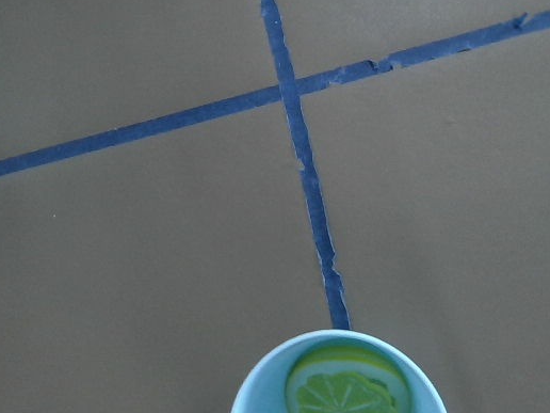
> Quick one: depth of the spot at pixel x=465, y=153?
0.256 m
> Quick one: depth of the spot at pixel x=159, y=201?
0.285 m
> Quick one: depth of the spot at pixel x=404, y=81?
0.268 m
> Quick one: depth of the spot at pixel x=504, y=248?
0.245 m
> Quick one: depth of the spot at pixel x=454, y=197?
0.254 m
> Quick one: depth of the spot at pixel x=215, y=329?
0.267 m
